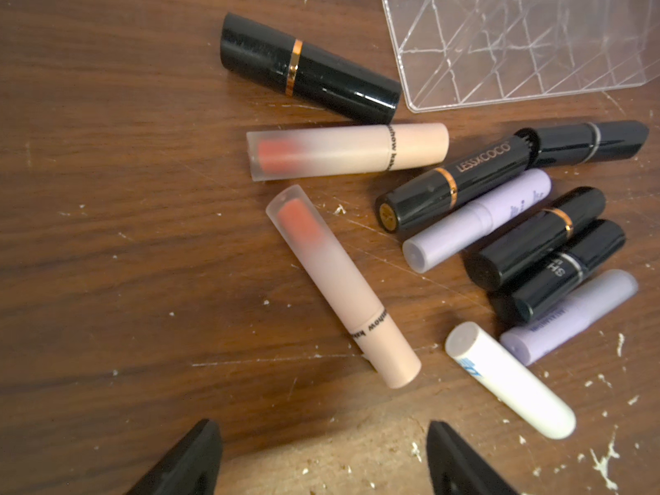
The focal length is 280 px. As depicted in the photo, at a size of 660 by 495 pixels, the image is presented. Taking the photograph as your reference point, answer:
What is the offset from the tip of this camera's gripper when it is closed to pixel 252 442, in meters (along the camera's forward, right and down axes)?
(0.022, -0.030, 0.021)

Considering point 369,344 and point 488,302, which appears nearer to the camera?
point 369,344

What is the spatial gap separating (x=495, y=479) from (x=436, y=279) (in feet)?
0.302

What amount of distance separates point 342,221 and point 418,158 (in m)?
0.047

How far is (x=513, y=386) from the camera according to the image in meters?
0.134

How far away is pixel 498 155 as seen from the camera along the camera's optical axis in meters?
0.147

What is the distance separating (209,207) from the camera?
12.4 cm

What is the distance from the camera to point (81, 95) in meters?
0.118

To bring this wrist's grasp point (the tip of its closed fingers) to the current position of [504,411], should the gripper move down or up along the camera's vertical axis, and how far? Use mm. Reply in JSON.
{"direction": "down", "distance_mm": 25}

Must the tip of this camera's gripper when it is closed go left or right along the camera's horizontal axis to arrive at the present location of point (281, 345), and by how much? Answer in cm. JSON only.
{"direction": "left", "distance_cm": 1.9}

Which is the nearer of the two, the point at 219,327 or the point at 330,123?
the point at 219,327

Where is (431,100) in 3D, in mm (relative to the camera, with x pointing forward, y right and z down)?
(161, 55, -75)

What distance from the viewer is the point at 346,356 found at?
129 mm

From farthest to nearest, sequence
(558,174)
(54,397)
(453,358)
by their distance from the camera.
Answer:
(558,174)
(453,358)
(54,397)

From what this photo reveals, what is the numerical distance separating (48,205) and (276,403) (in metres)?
0.120

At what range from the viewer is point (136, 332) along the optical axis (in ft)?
0.356

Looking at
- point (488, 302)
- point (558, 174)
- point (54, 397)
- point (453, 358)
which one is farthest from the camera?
point (558, 174)

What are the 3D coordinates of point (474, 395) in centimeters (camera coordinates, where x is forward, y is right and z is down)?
(14.4, 7.6, 7.3)

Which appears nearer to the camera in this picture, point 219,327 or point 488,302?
point 219,327

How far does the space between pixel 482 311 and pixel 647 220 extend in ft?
0.468

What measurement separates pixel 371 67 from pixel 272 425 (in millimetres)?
174

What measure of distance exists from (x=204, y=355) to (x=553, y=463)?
7.64 inches

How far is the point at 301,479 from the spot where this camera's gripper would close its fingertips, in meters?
0.046

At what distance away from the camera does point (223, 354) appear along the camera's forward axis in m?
0.116

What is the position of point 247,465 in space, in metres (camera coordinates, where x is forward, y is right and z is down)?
(0.111, -0.035, 0.087)

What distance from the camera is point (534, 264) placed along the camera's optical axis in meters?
0.151

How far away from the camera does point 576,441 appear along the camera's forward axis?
0.156 metres
